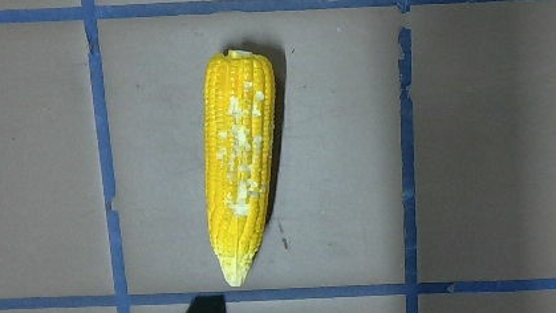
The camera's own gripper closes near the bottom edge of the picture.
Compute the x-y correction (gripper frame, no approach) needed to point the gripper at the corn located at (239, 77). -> The gripper should go 101 mm to the left and 33 mm up.
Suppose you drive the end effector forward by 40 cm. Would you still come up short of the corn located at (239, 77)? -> no
